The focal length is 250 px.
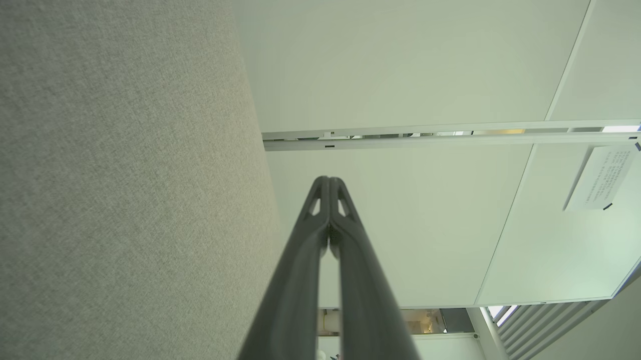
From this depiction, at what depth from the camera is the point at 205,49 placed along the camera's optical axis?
264 mm

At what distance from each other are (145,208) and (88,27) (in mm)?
124

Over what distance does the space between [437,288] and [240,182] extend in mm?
1313

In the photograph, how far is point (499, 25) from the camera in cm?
65.5

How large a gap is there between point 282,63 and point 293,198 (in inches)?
20.67

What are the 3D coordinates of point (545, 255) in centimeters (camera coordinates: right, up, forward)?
(106.6, -40.0, 110.6)

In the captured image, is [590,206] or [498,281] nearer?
[590,206]

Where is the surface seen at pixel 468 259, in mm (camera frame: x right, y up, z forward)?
(708, -421, 1142)

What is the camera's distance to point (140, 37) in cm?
17.7

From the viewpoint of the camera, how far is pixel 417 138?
859mm

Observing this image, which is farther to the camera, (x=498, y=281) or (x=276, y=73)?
(x=498, y=281)

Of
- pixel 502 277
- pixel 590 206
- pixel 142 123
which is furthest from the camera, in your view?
pixel 502 277

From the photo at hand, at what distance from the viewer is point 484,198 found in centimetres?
96.7

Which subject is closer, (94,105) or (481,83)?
(94,105)

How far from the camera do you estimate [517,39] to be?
0.670 m

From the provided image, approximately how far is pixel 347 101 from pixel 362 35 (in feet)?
0.644

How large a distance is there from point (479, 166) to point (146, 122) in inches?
40.10

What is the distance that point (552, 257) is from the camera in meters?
1.110

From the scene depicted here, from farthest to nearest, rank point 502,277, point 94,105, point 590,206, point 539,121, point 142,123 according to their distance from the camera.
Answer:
point 502,277 > point 590,206 > point 539,121 > point 142,123 > point 94,105

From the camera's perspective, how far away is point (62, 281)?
0.129 meters

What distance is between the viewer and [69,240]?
0.132m

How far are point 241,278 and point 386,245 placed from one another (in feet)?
2.983

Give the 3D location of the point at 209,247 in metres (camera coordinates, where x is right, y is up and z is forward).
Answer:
(-0.122, -0.084, 0.265)
